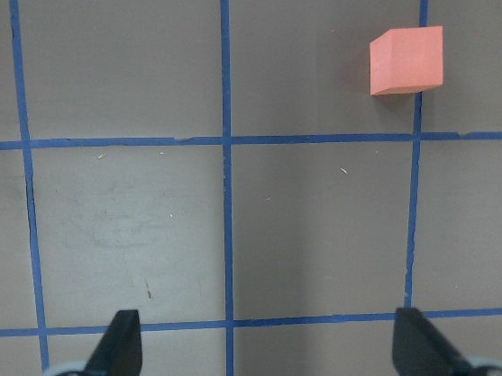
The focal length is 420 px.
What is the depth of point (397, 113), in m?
0.523
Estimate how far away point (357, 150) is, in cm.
52.7
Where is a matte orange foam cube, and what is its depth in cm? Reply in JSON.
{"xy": [406, 54], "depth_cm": 45.3}
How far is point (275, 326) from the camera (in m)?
0.557
